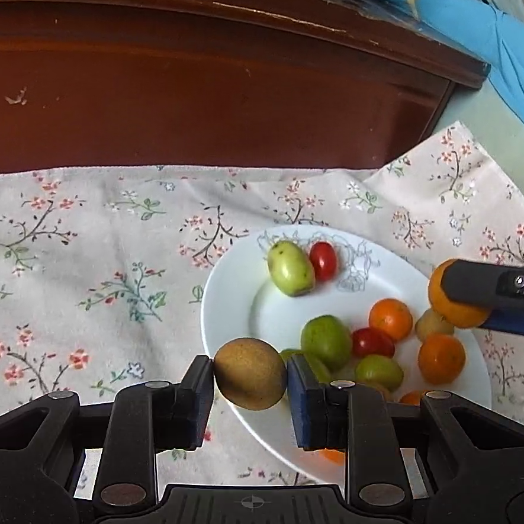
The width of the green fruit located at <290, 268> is 2.6 centimeters.
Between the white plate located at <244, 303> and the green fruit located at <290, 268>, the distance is 3.5 centimeters.
